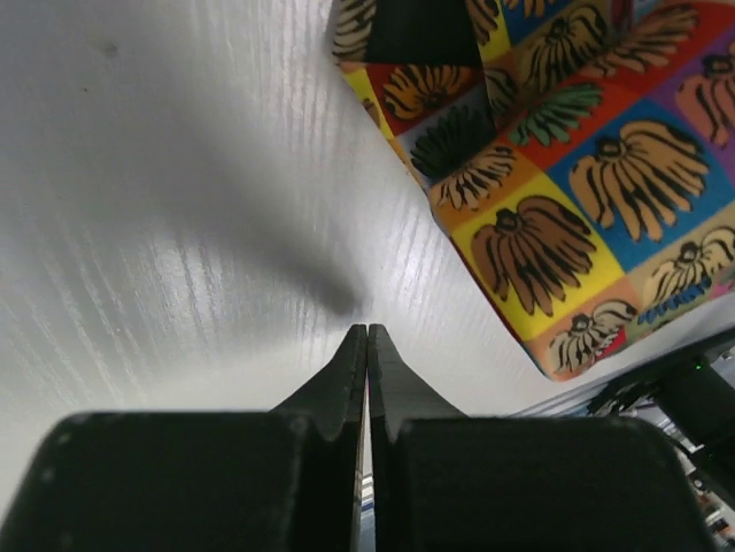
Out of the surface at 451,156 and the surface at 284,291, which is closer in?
The surface at 451,156
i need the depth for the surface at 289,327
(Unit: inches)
5.6 in
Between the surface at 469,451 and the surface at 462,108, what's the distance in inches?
3.2 in
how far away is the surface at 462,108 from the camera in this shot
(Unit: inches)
3.8 in
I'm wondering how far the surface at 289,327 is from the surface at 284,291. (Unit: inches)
0.7 in
